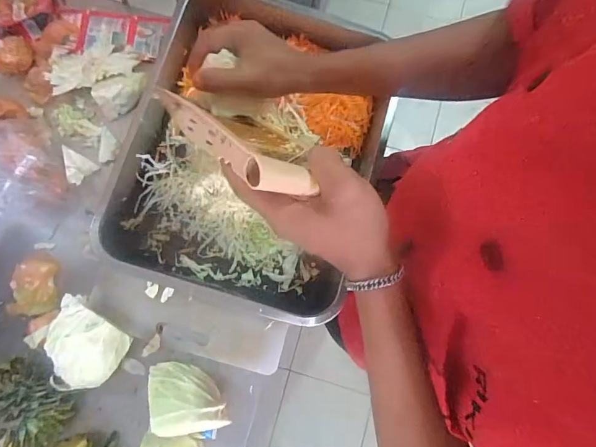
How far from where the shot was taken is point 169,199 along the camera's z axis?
0.56 meters

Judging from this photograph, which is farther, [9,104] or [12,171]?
[9,104]

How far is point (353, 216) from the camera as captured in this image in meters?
0.29

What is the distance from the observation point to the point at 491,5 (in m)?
2.02

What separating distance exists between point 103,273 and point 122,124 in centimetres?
23.3

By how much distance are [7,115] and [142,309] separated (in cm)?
34.4

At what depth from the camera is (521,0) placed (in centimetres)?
38.9

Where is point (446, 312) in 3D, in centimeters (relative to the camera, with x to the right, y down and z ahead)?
(10.7, 6.5, 29.4)

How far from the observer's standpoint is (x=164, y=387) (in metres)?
0.52

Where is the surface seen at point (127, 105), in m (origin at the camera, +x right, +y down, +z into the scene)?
(-0.265, -0.183, 0.589)

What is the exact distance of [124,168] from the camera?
1.695 feet

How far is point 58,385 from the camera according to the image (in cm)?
48.0

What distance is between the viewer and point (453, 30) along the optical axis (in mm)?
428

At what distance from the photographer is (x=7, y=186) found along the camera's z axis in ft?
1.54

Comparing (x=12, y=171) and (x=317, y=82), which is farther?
(x=12, y=171)

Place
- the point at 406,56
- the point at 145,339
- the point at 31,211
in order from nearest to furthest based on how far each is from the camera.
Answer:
the point at 406,56
the point at 31,211
the point at 145,339

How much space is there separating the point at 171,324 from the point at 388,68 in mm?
436

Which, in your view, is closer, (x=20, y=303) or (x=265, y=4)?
(x=20, y=303)

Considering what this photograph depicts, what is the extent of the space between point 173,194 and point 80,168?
14.2 cm

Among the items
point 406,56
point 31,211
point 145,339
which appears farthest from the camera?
point 145,339

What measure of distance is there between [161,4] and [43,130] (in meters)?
0.40

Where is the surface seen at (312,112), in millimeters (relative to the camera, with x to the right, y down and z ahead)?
(21, -167, 593)

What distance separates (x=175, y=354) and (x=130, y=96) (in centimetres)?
39.1
